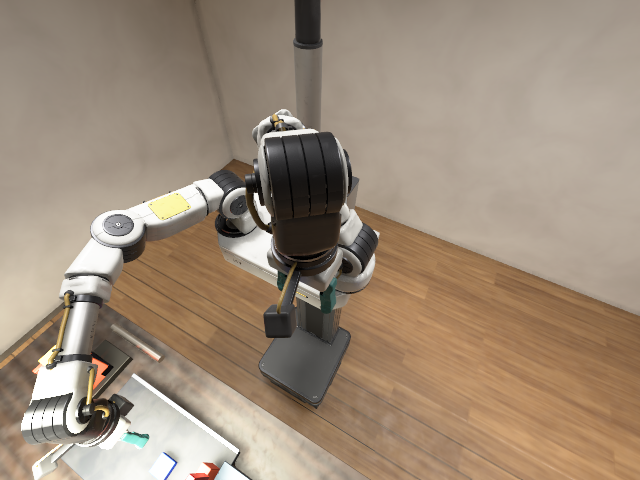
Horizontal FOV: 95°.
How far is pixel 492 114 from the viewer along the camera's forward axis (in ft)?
5.585

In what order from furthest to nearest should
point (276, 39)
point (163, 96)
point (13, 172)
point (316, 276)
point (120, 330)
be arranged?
point (163, 96), point (276, 39), point (13, 172), point (120, 330), point (316, 276)

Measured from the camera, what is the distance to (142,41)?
1.912 metres

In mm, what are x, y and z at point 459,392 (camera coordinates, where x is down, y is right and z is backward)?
(944, 863, -1815)

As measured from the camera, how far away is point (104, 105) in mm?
1860

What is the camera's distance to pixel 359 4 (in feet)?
5.381

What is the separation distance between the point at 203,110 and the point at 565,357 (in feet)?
10.945

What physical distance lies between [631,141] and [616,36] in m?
0.531

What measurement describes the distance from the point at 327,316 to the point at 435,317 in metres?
1.044

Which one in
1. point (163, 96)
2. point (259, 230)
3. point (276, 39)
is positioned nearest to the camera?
point (259, 230)

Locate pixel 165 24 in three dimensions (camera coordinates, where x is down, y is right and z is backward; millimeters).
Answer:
(-1469, -1053, -1999)

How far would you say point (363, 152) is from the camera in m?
2.319

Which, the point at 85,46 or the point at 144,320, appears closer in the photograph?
the point at 85,46

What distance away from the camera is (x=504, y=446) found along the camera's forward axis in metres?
1.650

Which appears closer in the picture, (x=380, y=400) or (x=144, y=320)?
(x=380, y=400)

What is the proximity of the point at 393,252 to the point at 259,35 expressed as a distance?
190.0 cm

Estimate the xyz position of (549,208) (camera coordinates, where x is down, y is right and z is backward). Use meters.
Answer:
(-0.206, 1.504, -1.922)

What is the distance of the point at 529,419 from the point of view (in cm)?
173.3

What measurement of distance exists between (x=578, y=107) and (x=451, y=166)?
27.57 inches

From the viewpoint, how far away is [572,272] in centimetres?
216.8

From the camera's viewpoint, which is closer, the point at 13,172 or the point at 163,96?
the point at 13,172

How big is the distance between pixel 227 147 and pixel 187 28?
1061mm

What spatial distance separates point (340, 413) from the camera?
1.732 meters
